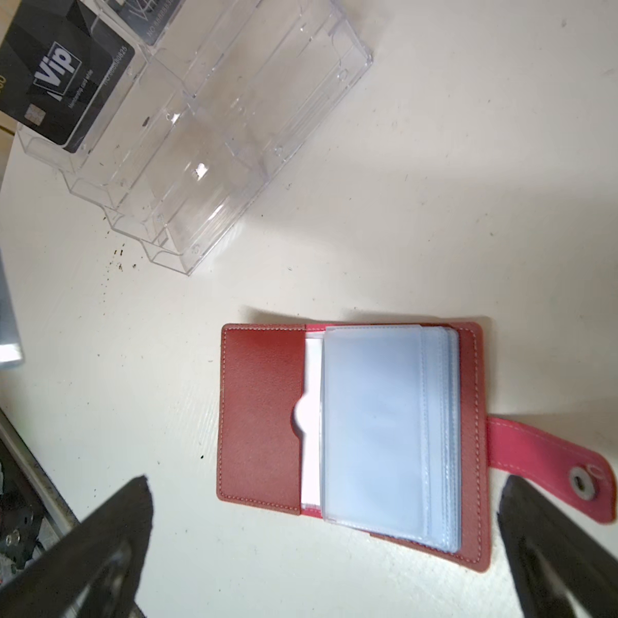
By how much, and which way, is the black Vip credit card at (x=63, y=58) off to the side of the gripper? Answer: left: 6.6 inches
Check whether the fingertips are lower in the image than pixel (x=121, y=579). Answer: no
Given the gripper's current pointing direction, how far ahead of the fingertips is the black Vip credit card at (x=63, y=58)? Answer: roughly 7.9 inches
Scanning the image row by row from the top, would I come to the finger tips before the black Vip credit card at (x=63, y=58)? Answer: no
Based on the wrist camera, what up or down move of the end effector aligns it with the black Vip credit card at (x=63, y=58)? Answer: up: 4.7 inches
